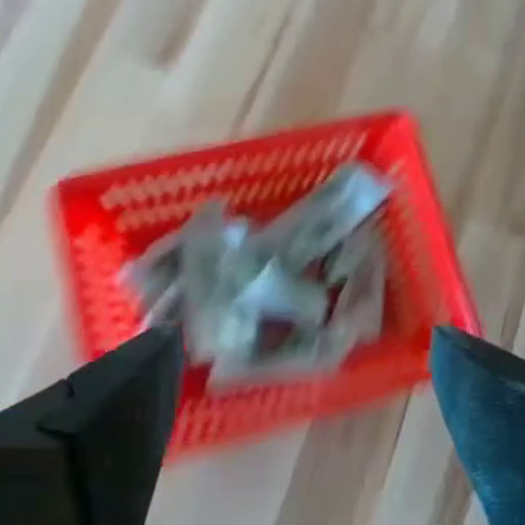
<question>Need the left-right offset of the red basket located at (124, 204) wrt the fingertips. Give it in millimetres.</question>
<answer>Approximately 74 mm to the left.</answer>
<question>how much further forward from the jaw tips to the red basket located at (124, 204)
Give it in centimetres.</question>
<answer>10.4 cm in the pointing direction.</answer>
